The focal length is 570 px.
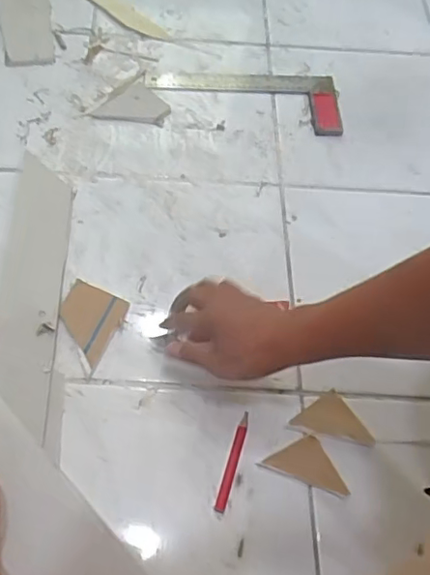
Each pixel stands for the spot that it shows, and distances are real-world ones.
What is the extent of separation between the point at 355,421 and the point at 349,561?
0.140 meters

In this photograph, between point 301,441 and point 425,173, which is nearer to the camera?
point 301,441

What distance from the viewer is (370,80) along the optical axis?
0.923 meters

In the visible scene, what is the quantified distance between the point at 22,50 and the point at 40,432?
59.4cm

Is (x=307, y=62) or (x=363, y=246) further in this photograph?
(x=307, y=62)

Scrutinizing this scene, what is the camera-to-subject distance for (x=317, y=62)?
920 millimetres

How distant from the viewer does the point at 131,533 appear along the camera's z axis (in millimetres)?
577

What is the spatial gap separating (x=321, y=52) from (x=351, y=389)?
0.560 metres

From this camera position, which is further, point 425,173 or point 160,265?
point 425,173

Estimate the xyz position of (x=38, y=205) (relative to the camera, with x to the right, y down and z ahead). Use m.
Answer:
(-0.237, -0.109, 0.735)

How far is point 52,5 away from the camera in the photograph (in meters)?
0.898

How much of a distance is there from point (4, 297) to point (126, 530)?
293mm

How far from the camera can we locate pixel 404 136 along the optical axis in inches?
34.64

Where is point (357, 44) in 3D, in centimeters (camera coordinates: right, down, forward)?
(23.2, -40.2, 94.7)

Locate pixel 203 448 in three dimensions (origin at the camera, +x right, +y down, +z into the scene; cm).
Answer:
(-1.4, 17.2, 62.5)

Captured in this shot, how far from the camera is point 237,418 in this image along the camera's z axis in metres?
0.643

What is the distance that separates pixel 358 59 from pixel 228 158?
0.317 metres

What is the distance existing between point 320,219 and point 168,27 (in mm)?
426

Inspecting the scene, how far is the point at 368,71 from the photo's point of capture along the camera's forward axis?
93.3cm

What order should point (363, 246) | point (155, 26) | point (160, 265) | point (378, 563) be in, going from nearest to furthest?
point (378, 563)
point (160, 265)
point (363, 246)
point (155, 26)

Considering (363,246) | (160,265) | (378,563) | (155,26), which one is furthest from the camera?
(155,26)

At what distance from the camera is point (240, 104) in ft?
2.811

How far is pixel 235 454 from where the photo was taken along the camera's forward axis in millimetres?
626
